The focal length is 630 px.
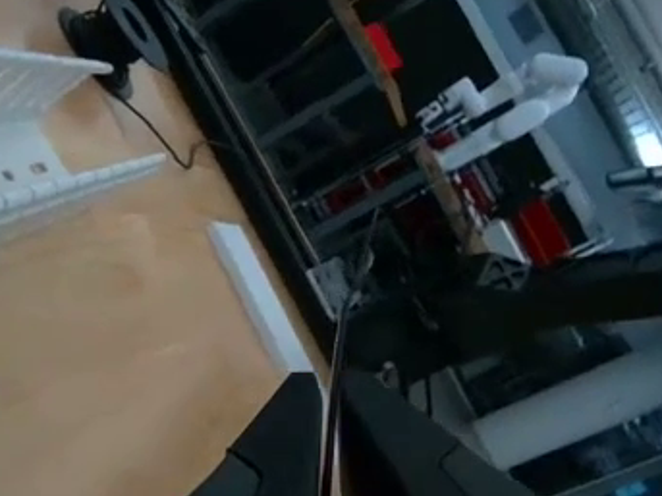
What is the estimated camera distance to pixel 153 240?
0.340 meters

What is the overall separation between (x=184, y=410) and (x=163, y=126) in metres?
0.248

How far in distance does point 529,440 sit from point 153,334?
468.5 cm

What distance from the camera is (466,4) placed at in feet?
13.201

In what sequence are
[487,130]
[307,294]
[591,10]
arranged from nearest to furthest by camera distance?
[307,294] < [487,130] < [591,10]

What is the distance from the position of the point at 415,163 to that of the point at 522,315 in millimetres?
2079

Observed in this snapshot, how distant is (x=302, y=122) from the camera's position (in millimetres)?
2504

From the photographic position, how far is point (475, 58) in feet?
13.045

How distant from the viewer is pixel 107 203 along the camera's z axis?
311mm

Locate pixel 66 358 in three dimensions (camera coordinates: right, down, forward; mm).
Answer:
(-97, 40, 218)

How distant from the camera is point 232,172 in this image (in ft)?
1.783

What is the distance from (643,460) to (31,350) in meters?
4.991

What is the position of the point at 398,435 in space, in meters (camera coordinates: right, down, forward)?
(0.008, 0.023, 0.078)

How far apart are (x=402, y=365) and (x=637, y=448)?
4582mm

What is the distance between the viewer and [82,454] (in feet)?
0.651

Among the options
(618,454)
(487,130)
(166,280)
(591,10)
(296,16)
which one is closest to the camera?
(166,280)

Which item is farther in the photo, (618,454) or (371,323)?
(618,454)

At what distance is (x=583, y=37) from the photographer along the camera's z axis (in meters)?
4.022

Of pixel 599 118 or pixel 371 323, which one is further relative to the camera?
pixel 599 118

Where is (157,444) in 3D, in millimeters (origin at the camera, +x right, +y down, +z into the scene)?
(-70, 79, 241)

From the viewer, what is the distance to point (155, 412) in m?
0.254

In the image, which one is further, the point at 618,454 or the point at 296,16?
the point at 618,454

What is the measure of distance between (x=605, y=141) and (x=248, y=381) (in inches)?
167.98
